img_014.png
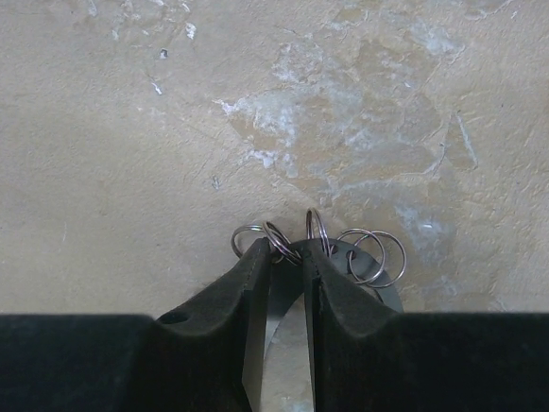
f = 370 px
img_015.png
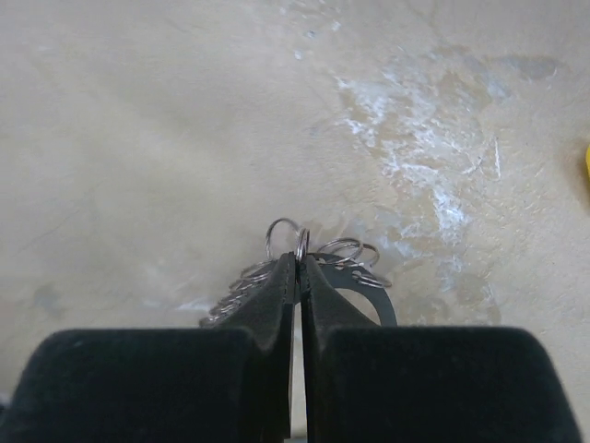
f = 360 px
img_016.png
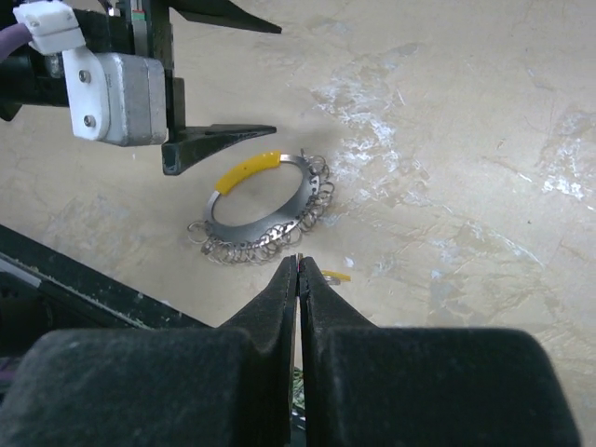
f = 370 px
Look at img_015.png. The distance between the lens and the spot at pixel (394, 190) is 19.9 centimetres.
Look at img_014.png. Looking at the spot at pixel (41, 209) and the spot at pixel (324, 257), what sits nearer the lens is the spot at pixel (324, 257).
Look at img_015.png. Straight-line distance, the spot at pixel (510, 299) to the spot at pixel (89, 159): 25.2 centimetres.
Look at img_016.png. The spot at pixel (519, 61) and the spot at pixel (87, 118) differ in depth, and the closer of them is the spot at pixel (87, 118).
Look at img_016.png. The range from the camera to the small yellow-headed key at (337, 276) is 34.1 centimetres.
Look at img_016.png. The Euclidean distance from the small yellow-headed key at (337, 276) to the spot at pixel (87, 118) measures 23.6 centimetres.
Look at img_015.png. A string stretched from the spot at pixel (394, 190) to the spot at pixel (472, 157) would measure 4.6 centimetres.
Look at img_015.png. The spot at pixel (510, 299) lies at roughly 19.7 centimetres from the camera.
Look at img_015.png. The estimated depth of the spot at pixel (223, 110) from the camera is 20.4 centimetres.
